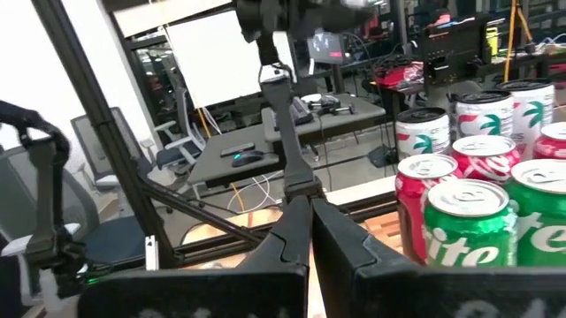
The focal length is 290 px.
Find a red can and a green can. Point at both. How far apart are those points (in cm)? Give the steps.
Red can: at (427, 169), depth ≈ 28.1 cm
Green can: at (470, 216), depth ≈ 21.0 cm
Difference across the image ≈ 3.3 cm
Depth difference = 28.1 - 21.0 = 7.1 cm
Straight-line distance = √(difference across the image² + depth difference²) = √(3.3² + 7.1²) = 7.8 cm
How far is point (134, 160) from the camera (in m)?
0.61
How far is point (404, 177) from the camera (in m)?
0.29
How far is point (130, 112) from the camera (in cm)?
314.3
